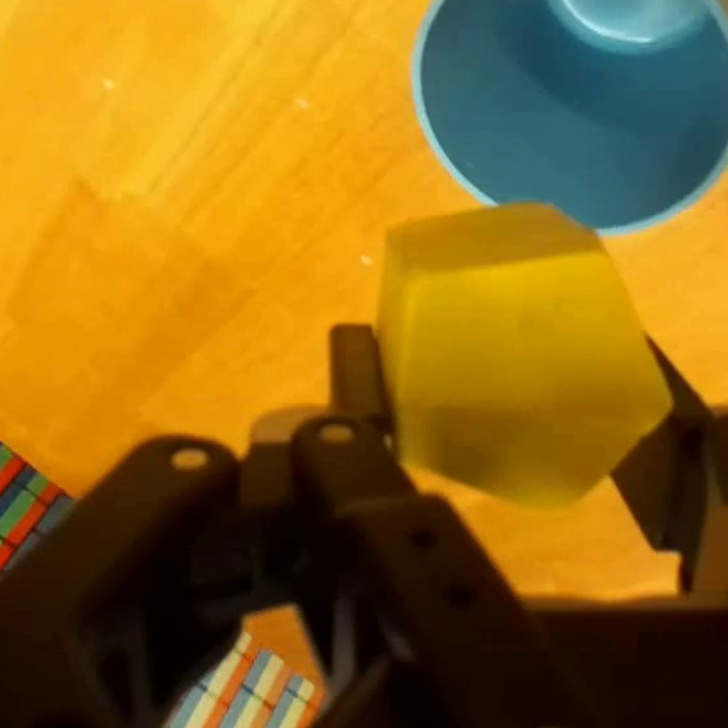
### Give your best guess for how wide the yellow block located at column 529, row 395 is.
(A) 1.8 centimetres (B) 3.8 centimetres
B

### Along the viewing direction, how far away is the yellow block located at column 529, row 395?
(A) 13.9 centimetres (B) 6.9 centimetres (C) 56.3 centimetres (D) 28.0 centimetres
A

